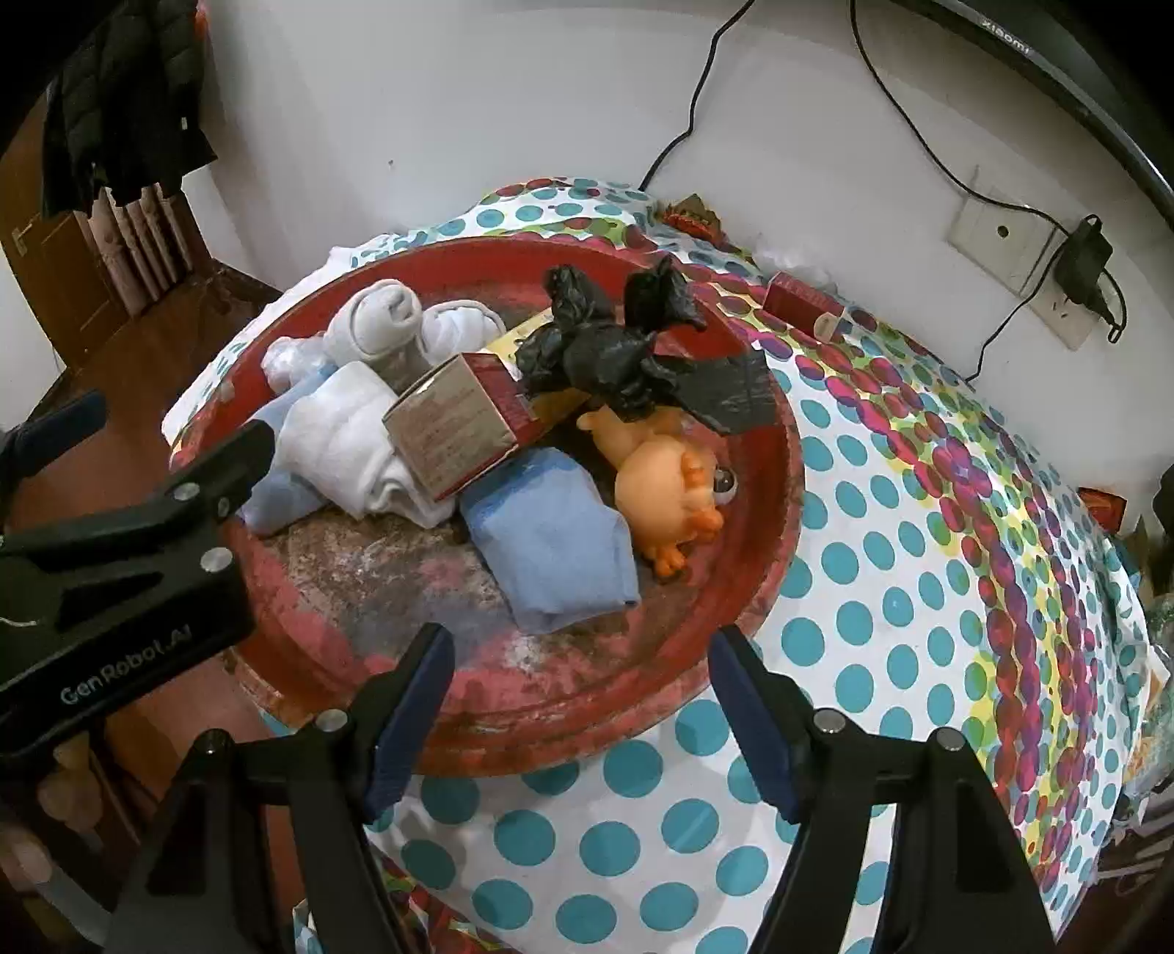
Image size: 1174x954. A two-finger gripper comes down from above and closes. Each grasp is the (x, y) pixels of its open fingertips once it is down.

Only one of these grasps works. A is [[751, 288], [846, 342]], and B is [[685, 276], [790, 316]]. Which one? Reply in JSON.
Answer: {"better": "A", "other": "finger_hits_object"}

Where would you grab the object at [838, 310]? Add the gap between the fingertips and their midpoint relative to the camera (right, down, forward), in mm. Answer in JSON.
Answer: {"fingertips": [[748, 294], [847, 335]], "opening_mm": 89, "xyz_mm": [177, -155, 308]}

